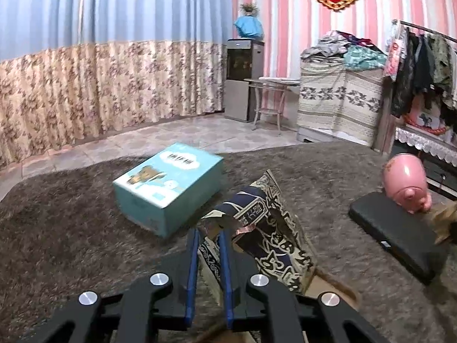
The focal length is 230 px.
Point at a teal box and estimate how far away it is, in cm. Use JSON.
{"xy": [160, 193], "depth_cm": 21.2}
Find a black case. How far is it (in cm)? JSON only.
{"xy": [394, 237], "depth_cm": 18.9}
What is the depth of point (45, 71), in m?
1.431
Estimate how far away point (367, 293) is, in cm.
15.0
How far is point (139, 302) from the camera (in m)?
0.063
